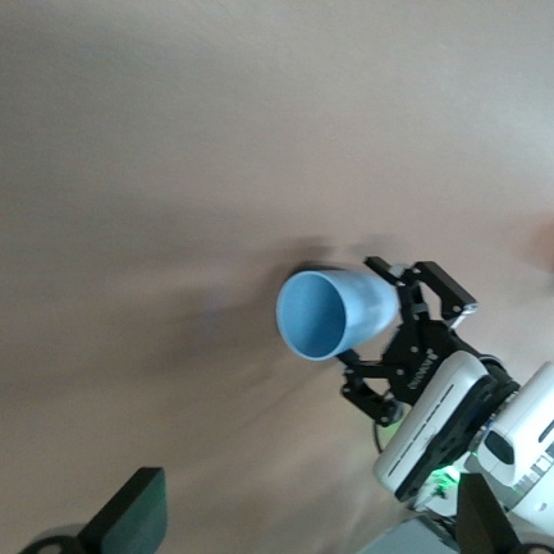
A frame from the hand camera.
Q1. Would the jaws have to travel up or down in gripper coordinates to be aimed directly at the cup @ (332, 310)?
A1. Up.

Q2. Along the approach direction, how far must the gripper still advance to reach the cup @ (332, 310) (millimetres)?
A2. About 324mm.

